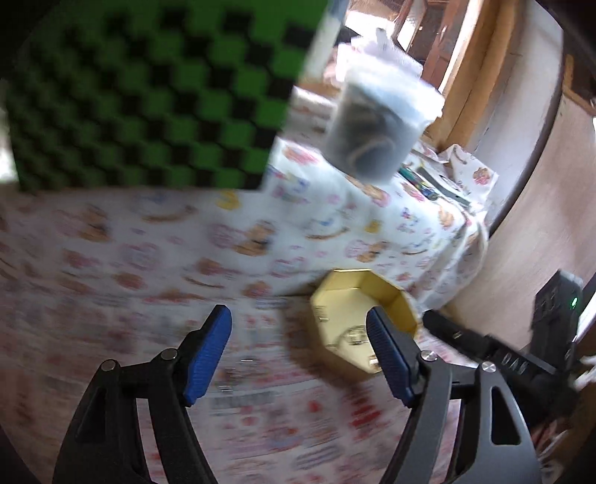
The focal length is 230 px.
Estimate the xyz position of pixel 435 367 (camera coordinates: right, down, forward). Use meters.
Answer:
(0.049, 0.042, 0.062)

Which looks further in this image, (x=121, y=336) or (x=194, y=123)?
(x=121, y=336)

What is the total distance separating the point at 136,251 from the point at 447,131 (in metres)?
0.507

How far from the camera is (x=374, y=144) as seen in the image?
0.168 meters

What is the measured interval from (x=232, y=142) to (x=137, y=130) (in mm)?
49

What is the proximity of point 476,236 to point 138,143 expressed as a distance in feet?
1.388

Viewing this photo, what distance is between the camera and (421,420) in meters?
0.042

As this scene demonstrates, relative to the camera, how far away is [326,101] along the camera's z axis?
0.224 meters

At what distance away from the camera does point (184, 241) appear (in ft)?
0.535

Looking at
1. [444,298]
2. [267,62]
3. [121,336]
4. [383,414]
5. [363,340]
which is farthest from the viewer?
[444,298]

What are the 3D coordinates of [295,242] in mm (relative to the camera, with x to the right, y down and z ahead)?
(-1, -5, 199)

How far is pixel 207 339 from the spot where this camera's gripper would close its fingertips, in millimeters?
60

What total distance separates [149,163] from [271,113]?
2.56 inches

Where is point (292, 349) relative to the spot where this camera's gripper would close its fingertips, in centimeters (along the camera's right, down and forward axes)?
(-0.4, 6.6, 8.2)

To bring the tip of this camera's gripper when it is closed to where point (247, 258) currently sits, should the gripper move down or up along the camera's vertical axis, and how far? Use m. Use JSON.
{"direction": "up", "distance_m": 0.026}

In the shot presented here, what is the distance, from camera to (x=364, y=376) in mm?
182

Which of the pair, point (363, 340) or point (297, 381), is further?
point (363, 340)

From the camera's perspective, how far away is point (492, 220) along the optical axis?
0.990ft

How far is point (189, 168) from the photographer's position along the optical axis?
4.02 inches

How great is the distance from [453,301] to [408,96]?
399mm

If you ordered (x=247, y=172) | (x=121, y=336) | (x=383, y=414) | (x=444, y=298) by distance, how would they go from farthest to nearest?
(x=444, y=298), (x=383, y=414), (x=121, y=336), (x=247, y=172)

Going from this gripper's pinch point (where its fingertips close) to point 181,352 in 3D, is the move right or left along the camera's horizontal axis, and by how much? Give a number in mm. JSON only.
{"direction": "left", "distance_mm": 43}

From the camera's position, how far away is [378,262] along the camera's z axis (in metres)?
0.268

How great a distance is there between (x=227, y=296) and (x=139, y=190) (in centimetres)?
14.5

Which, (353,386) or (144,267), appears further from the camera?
(353,386)

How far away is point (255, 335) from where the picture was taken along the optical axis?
211 millimetres

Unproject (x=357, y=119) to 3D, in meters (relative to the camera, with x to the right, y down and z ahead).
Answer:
(0.049, -0.105, 0.160)
